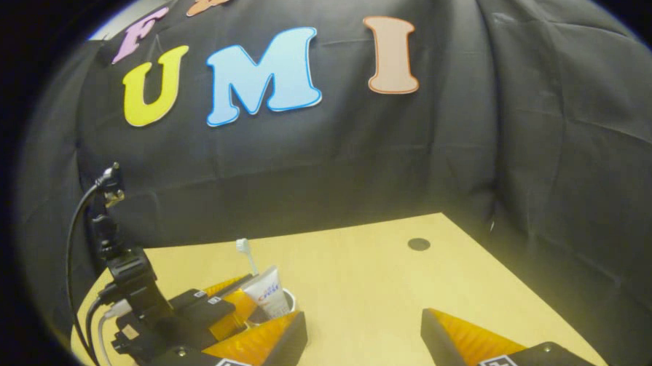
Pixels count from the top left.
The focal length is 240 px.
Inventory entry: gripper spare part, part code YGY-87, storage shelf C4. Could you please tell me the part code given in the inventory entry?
The part code is YGY-87.

From the camera, how far is the spot at pixel x=364, y=287?
37.7 cm

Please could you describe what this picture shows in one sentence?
A wide-angle view shows black and orange gripper fingers over a light wooden table, with another gripper beside a cup holding a toothbrush and a toothpaste tube, and colourful letters on a black cloth behind.

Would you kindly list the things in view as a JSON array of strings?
["robot grippers", "toothbrush", "toothpaste tube", "cup", "table", "black cloth backdrop", "colourful letters", "cables"]

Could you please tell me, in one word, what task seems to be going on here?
Tidying

